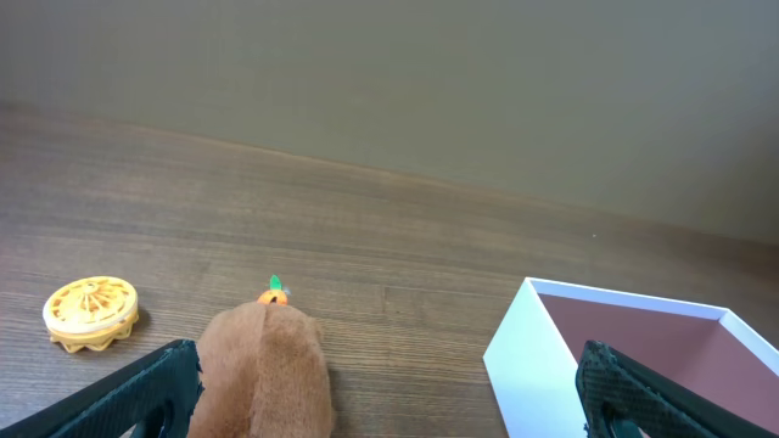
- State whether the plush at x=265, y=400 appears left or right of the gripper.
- left
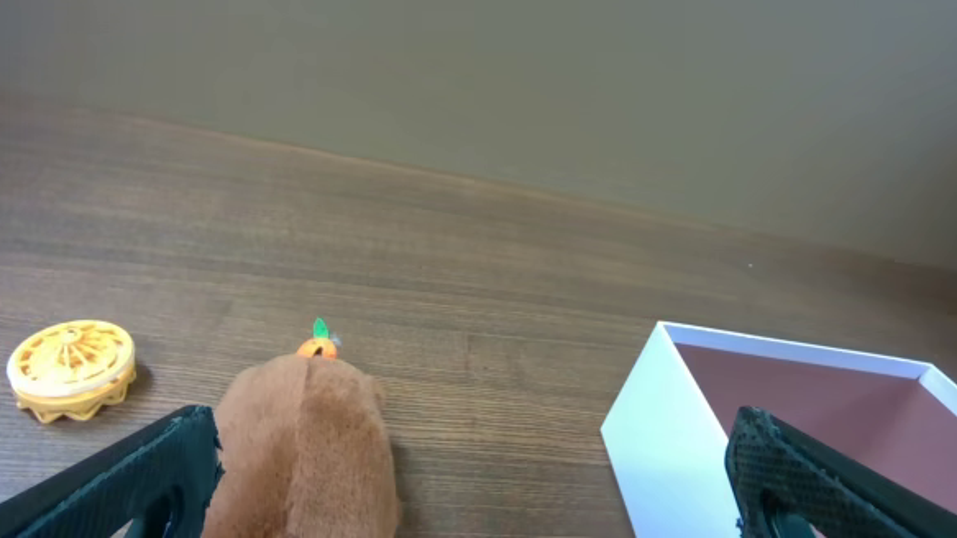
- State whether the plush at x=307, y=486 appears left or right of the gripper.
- left
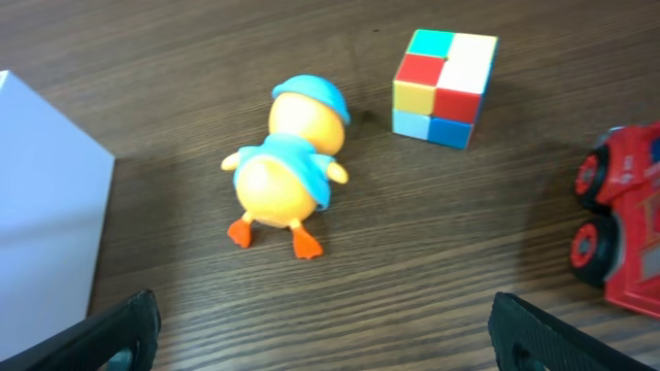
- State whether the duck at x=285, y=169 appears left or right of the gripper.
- left
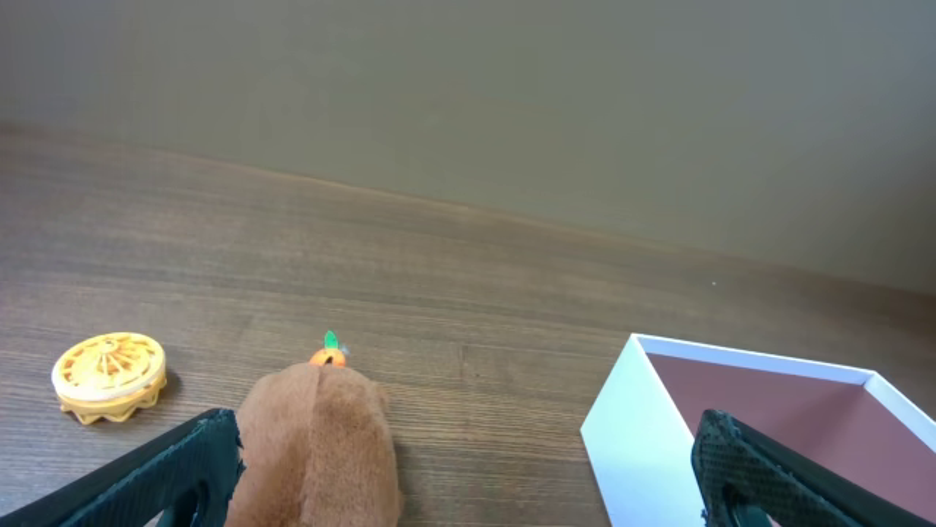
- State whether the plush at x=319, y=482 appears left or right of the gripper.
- left
